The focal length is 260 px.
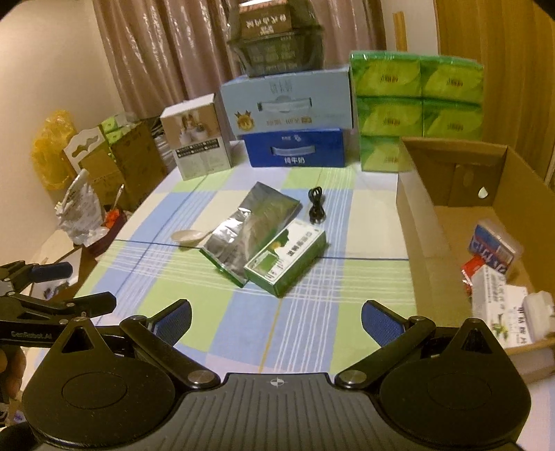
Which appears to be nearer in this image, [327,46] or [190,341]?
[190,341]

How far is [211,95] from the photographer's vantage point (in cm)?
55.4

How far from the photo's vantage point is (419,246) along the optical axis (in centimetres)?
27.5

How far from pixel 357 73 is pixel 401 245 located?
1.036 ft

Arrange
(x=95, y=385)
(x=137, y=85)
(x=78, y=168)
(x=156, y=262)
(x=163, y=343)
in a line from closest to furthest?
(x=95, y=385) → (x=163, y=343) → (x=156, y=262) → (x=78, y=168) → (x=137, y=85)

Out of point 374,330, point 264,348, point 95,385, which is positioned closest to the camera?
point 95,385

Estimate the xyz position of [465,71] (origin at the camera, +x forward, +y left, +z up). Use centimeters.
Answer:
(29.9, -34.3, 30.7)

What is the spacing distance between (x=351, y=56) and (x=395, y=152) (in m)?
0.214

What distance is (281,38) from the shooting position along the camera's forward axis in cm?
38.2

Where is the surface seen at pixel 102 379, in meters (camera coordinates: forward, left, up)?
(0.047, 0.043, -0.034)

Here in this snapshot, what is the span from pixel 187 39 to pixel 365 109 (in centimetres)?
141.5

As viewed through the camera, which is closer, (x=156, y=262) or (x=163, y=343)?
(x=163, y=343)

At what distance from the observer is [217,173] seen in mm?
637

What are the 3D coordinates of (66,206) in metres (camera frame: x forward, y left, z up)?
(0.897, 0.962, 0.156)

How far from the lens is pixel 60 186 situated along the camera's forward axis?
44.91 inches

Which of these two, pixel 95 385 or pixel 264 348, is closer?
pixel 95 385

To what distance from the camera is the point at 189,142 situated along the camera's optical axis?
22.54 inches

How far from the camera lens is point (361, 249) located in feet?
1.224

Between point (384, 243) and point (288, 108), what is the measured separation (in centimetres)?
33.1

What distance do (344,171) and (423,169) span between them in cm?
19.9

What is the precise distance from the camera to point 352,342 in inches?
10.72

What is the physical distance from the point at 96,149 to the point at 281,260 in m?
1.377

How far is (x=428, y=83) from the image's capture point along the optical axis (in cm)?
35.0
